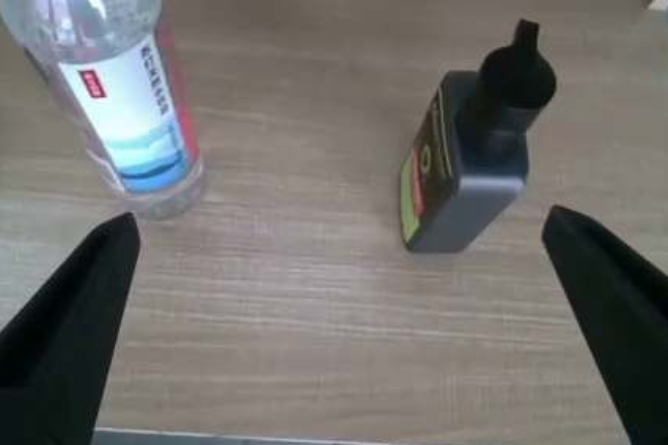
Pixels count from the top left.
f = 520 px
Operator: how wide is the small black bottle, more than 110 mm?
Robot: No
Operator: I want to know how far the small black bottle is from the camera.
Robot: ~225 mm
